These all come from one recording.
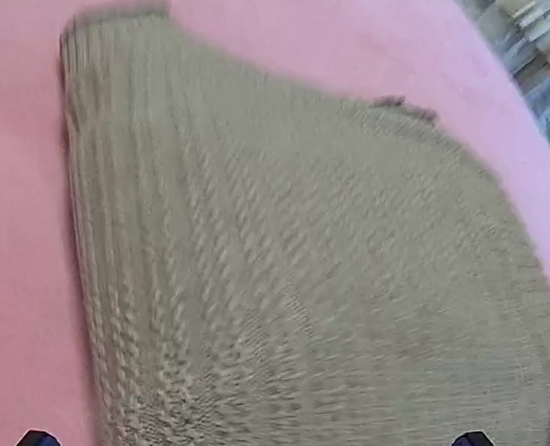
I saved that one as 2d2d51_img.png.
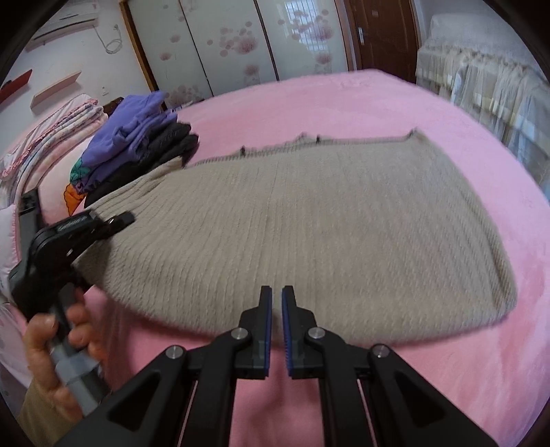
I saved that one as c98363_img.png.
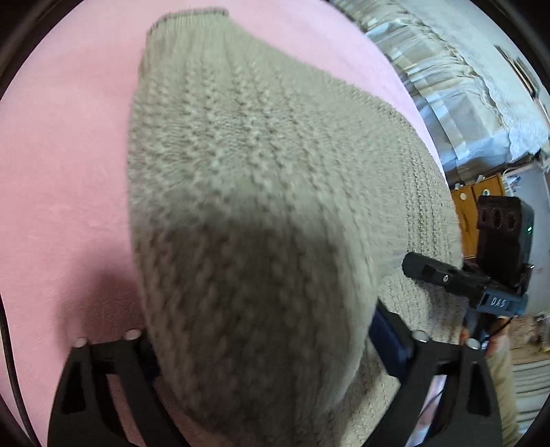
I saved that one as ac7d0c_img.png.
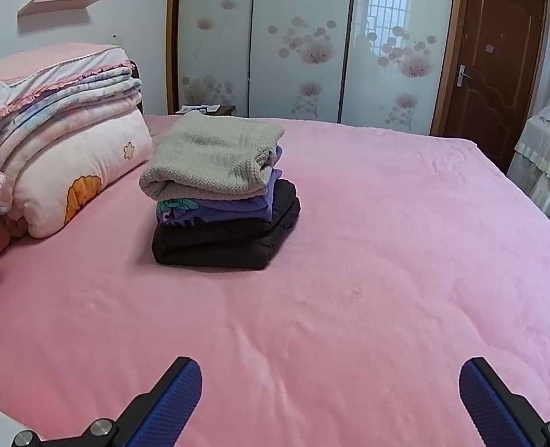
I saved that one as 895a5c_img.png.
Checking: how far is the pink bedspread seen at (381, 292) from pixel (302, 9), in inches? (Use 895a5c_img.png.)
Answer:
The straight-line distance between the pink bedspread seen at (381, 292) and pixel (302, 9) is 86.8 inches.
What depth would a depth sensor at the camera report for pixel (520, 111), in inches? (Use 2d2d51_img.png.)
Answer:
From the lens, pixel (520, 111) is about 20.4 inches away.
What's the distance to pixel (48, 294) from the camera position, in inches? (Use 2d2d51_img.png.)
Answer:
The estimated depth of pixel (48, 294) from the camera is 7.0 inches.
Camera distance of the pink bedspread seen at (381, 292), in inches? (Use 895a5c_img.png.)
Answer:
Seen from the camera, the pink bedspread seen at (381, 292) lies at a depth of 22.1 inches.
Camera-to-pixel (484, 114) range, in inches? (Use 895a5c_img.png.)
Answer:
The distance between the lens and pixel (484, 114) is 98.8 inches.
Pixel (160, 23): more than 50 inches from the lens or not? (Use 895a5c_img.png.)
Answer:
yes
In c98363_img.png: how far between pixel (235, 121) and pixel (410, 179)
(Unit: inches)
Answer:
Straight-line distance, pixel (235, 121) to pixel (410, 179): 23.4 inches.
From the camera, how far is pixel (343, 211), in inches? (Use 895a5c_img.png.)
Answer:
Pixel (343, 211) sits 32.6 inches from the camera.
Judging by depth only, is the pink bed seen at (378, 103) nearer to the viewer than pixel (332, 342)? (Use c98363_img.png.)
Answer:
no
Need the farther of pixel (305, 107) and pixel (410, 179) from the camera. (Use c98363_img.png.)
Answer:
Seen from the camera, of pixel (305, 107) and pixel (410, 179) the further one is pixel (305, 107).
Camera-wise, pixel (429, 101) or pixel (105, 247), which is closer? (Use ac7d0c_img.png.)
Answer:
Comparing pixel (429, 101) with pixel (105, 247), the nearer to the camera is pixel (105, 247).
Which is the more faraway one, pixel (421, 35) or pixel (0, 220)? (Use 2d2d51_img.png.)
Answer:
Of pixel (421, 35) and pixel (0, 220), the more remote from the camera is pixel (421, 35).
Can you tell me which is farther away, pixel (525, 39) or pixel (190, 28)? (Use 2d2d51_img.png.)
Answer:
Depth comparison of pixel (525, 39) and pixel (190, 28): the farther is pixel (525, 39).
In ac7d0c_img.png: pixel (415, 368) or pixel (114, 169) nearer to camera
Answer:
Measured from the camera, the closer of pixel (415, 368) and pixel (114, 169) is pixel (415, 368).
